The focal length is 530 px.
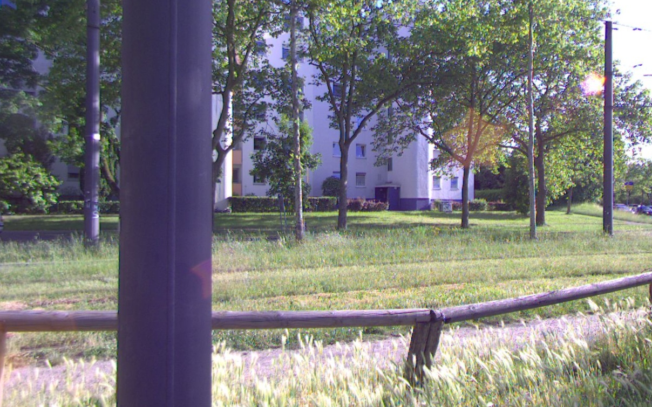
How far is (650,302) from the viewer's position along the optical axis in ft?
23.1

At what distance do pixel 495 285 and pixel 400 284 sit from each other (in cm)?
148

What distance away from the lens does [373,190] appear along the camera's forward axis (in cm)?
5369

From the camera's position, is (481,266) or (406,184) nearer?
(481,266)

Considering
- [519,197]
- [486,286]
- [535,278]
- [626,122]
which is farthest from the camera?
[519,197]

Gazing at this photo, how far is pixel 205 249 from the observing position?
1383 cm

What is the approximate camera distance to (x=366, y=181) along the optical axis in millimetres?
53294

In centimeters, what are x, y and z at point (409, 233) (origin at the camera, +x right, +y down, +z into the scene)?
(267, 90, 1673)

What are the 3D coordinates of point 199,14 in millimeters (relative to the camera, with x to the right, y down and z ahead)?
(-455, -664, 1985)

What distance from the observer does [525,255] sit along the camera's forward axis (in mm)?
12851

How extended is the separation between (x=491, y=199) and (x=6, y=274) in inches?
2017

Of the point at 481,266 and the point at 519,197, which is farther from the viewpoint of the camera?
the point at 519,197

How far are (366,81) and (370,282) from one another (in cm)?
1821

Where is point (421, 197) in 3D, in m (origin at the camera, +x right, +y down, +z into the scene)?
(9.47, -0.60, 51.52)

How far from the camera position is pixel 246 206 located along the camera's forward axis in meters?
41.9

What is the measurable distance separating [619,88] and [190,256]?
29489 millimetres

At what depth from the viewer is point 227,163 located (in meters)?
42.0

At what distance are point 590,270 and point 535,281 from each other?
2000 millimetres

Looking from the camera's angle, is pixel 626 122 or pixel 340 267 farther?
pixel 626 122

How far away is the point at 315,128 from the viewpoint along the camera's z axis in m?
50.4

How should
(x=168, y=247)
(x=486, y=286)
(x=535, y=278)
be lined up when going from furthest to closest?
(x=168, y=247), (x=535, y=278), (x=486, y=286)

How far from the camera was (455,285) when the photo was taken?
27.2ft

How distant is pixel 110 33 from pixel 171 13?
0.71 feet
